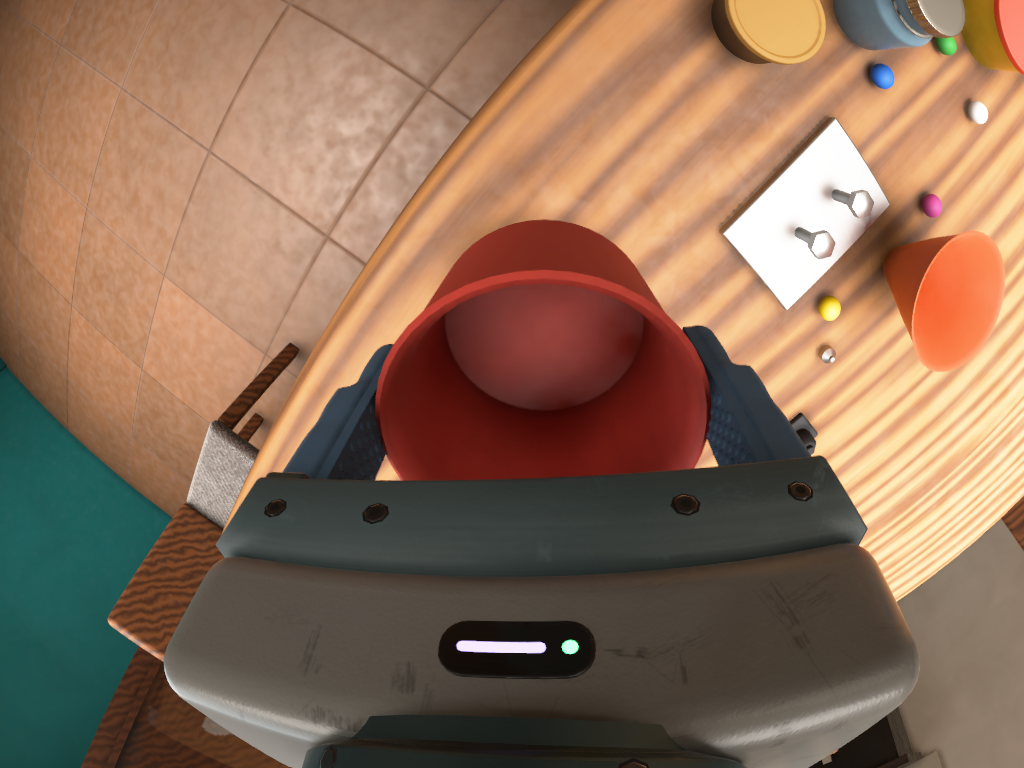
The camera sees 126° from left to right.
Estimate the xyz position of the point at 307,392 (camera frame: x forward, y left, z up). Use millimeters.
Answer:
(549, 257, -11)

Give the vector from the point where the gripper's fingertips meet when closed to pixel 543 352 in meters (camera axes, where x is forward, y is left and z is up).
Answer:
(0.039, -0.003, 0.005)

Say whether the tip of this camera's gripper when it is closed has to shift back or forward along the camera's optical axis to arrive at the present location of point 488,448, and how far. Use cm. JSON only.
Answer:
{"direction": "forward", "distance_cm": 2.3}

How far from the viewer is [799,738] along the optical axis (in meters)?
0.037

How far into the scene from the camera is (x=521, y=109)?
0.371 m

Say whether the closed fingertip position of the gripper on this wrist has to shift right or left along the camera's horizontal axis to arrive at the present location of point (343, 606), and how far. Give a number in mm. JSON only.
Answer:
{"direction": "left", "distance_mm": 34}

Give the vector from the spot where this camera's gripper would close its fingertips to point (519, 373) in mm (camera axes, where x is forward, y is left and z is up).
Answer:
(45, 8, -4)

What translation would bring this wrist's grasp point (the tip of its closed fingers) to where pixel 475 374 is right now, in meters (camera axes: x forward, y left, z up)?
(0.047, 0.027, -0.005)

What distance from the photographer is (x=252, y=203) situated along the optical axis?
1.170 meters

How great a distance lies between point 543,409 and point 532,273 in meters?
0.118

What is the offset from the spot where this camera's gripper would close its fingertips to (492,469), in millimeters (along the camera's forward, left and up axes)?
(14, 19, -42)

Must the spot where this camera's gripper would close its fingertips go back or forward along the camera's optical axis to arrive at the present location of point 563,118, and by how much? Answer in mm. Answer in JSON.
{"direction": "forward", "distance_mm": 210}

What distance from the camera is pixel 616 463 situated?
17.0 cm

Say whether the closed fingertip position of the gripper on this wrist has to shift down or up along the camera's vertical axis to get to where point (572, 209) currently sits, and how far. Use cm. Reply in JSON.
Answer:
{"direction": "up", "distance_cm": 15.6}

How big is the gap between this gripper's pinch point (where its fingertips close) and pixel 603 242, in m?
0.047

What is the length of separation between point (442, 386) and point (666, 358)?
8.7 cm

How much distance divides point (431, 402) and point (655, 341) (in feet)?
0.286

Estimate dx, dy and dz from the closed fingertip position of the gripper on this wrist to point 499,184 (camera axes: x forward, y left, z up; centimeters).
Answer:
(24.6, 2.3, 17.8)

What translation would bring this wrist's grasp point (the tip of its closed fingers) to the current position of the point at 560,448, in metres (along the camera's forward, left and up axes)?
(0.030, -0.009, -0.036)

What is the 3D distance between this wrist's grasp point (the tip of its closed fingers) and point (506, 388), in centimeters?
5.3
